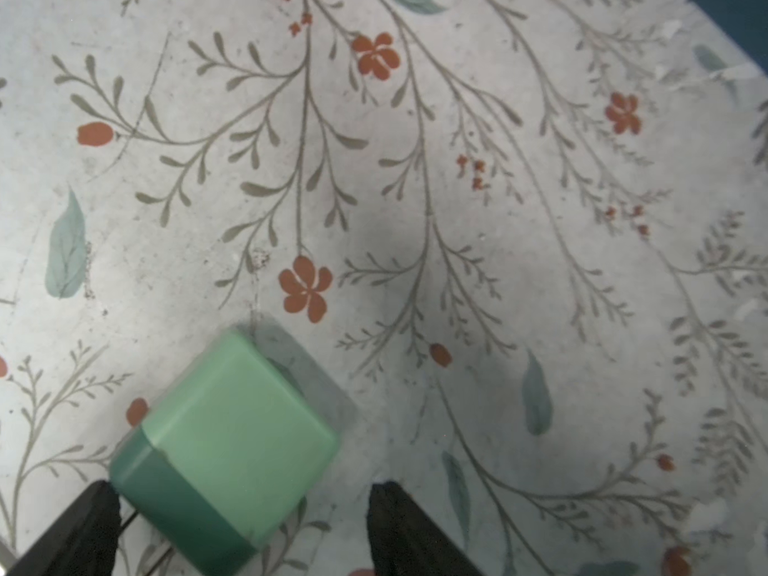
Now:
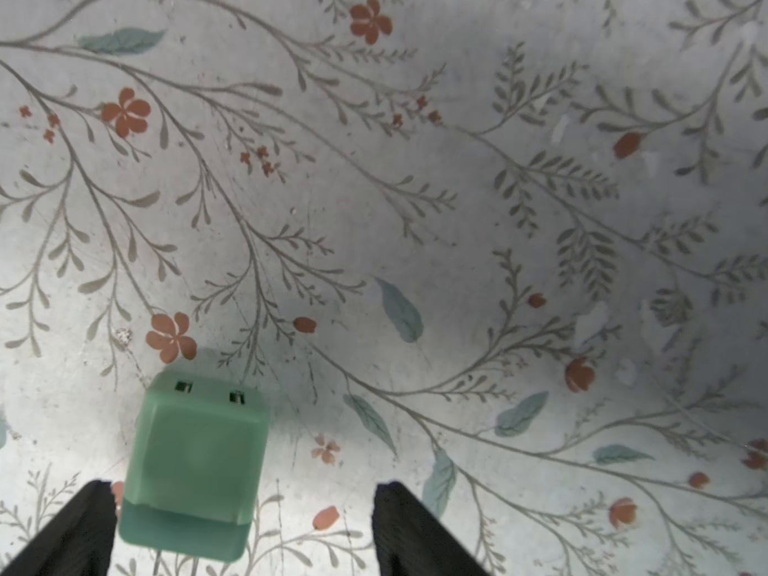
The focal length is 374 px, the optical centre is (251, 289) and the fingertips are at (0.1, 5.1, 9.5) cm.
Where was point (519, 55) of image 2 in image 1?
[736, 222]
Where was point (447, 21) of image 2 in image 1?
[688, 155]
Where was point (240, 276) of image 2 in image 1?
[403, 268]
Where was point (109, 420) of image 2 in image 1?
[195, 336]
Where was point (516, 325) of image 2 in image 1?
[636, 477]
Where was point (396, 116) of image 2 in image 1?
[611, 209]
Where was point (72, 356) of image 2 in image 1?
[196, 246]
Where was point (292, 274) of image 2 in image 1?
[452, 296]
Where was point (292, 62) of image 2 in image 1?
[542, 105]
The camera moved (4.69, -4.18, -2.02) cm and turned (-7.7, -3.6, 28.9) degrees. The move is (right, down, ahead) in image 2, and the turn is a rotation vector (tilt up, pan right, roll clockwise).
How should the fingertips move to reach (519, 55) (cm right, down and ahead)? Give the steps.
In image 1: (736, 222)
Lens distortion: small
Corrected for the turn = (736, 222) rotated by (7.7, 3.6, -28.9) degrees = (724, -116)
Disparity in x = 724 - 519 = 205 px
Pixels from centre = 724 - 251 = 473 px
Depth = (focal length * move right - pixels from centre * move ahead) / disparity = (374 * 4.69 - 473 * (-2.02)) / 205 = (1754.06 - (-955.46)) / 205 = 2709.52 / 205 = 13.2 cm
Right of the camera ~ 9.5 cm
Down from the camera ~ -7.7 cm
From the fingertips = (right, down, depth) - fingertips = (9.5, -7.7, 13.2) - (0.1, 5.1, 9.5) = (9.4, -12.8, 3.7) cm
Between the fingers? no
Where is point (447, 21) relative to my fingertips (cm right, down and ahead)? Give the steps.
In image 1: (688, 155)
Lens distortion: small
Corrected for the turn = (688, 155) rotated by (7.7, 3.6, -28.9) degrees = (640, -162)
Disparity in x = 640 - 447 = 193 px
Pixels from centre = 640 - 251 = 389 px
Depth = (focal length * move right - pixels from centre * move ahead) / disparity = (374 * 4.69 - 389 * (-2.02)) / 193 = (1754.06 - (-785.78)) / 193 = 2539.84 / 193 = 13.2 cm
Right of the camera ~ 7.0 cm
Down from the camera ~ -8.8 cm
From the fingertips = (right, down, depth) - fingertips = (7.0, -8.8, 13.2) - (0.1, 5.1, 9.5) = (6.9, -13.9, 3.7) cm
Between the fingers? no
